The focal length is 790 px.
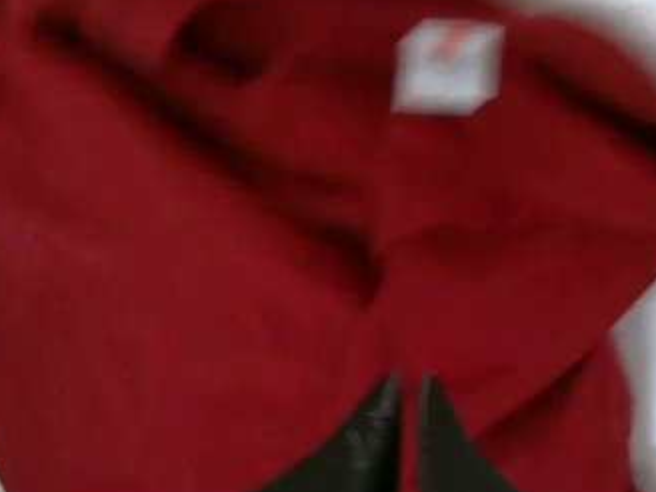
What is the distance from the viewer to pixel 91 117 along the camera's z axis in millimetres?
359

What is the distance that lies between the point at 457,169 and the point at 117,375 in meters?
0.224

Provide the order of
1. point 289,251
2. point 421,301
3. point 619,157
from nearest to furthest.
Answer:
point 619,157 → point 421,301 → point 289,251

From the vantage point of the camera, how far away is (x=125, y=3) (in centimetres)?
30.9

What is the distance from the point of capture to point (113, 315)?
0.394 m

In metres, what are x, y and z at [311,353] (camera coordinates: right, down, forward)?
(-0.006, 0.044, 0.322)

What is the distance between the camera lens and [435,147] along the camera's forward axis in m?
0.262

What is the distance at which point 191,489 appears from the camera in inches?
15.56

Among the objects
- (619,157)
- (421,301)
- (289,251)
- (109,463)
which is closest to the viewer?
(619,157)

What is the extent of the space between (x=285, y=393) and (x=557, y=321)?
5.29 inches

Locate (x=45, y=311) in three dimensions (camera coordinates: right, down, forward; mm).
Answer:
(-142, 34, 421)

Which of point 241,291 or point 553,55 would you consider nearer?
point 553,55

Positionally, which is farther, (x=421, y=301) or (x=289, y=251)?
(x=289, y=251)

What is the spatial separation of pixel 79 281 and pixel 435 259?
20.6cm

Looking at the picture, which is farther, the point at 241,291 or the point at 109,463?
the point at 109,463

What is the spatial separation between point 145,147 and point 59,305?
0.371ft

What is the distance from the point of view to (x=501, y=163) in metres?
0.254

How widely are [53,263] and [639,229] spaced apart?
28.6 centimetres

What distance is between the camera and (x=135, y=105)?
342 mm

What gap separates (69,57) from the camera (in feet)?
1.150

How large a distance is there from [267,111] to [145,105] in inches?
2.48

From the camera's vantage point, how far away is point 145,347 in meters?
0.387

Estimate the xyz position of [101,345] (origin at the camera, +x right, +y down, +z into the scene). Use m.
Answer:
(-0.111, 0.050, 0.405)
